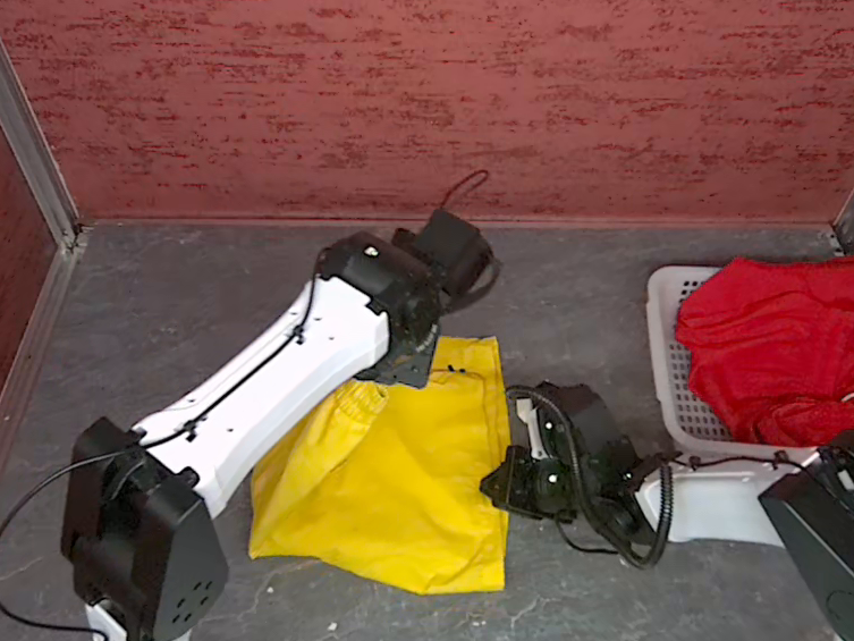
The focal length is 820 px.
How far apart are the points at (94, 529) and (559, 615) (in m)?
0.546
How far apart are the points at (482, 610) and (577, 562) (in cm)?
12.2
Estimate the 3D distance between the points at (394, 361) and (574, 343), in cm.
48.0
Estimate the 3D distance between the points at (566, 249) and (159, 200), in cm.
61.7
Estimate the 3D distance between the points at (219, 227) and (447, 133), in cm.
37.4
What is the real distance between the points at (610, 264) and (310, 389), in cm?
74.5
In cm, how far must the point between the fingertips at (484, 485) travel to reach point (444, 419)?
9.6
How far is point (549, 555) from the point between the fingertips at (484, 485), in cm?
10.8
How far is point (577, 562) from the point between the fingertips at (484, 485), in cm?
13.5
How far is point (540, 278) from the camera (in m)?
1.178
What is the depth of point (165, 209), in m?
1.257
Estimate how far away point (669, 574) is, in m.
0.905
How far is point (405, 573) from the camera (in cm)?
89.2
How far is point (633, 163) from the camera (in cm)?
118.5
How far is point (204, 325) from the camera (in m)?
1.119
